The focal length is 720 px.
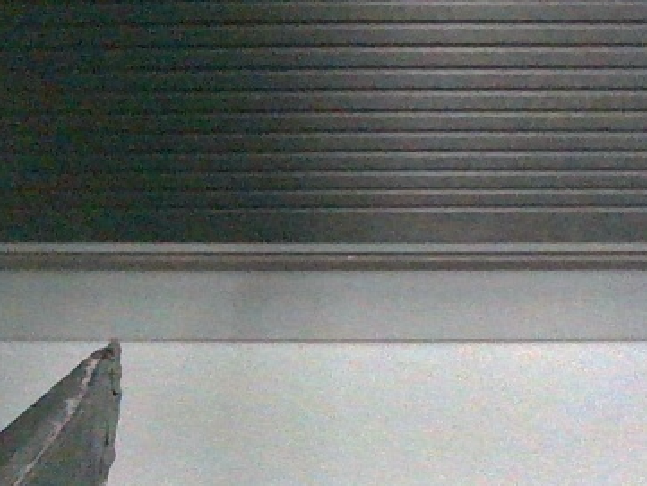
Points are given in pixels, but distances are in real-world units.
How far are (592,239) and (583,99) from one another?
15.5cm

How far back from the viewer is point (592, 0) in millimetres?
633

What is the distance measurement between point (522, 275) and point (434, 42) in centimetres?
30.4

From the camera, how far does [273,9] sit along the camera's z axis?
64.6cm

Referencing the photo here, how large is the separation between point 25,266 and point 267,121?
0.322 metres

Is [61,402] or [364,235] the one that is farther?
[364,235]

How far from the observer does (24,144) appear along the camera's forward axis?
2.375ft

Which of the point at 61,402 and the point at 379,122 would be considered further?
the point at 379,122

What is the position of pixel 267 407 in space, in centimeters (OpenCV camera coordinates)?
(-6.3, 18.9, 84.8)

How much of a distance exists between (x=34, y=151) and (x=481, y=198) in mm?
450

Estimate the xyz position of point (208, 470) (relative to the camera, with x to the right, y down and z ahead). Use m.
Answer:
(-0.118, 0.236, 0.771)

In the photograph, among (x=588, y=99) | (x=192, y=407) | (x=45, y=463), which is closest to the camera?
(x=45, y=463)

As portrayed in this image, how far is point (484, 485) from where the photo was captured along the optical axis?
0.750 meters

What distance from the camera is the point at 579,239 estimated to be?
0.747 metres

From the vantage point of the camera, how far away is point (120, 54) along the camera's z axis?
678 millimetres

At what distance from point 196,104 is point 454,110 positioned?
249 mm

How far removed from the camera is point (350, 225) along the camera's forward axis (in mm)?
756

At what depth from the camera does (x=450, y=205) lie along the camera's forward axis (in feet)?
2.427

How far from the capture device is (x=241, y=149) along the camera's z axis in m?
0.723

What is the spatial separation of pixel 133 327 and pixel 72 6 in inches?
15.94

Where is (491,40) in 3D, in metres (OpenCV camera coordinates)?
(0.155, -0.186, 0.653)

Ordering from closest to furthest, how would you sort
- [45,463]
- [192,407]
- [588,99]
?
[45,463] < [588,99] < [192,407]

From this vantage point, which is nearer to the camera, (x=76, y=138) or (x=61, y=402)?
(x=61, y=402)
